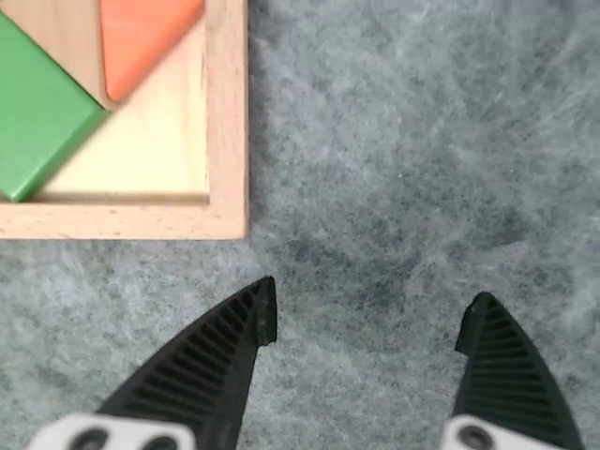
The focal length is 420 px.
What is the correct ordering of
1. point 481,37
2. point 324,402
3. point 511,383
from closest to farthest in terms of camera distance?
1. point 511,383
2. point 481,37
3. point 324,402

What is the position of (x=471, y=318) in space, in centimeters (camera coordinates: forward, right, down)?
(11.1, 4.6, 2.5)

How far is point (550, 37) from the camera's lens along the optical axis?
12.3 cm

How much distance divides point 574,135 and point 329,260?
8.3 cm

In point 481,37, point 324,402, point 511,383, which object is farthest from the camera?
point 324,402

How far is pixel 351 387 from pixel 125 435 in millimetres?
89

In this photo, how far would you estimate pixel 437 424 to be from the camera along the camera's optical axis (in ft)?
0.48

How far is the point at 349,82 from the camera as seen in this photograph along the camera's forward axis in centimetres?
12.3

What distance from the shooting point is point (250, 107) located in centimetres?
12.3

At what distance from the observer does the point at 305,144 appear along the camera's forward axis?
126 millimetres

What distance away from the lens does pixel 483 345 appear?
0.10 metres

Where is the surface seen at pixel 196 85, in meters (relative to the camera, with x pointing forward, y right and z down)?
(0.119, -0.028, -0.038)

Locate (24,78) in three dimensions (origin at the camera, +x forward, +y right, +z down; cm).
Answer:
(10.9, -6.9, -3.6)

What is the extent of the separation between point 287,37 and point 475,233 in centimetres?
8.2

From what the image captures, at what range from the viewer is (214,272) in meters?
0.13

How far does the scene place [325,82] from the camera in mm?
123

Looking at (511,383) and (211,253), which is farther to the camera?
(211,253)

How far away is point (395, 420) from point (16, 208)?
0.441 feet

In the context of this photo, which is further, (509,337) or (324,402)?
(324,402)

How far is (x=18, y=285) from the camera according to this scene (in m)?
0.13

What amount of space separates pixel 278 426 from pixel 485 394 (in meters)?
0.08

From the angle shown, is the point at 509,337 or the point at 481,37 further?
the point at 481,37

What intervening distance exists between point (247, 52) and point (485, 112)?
7.1cm
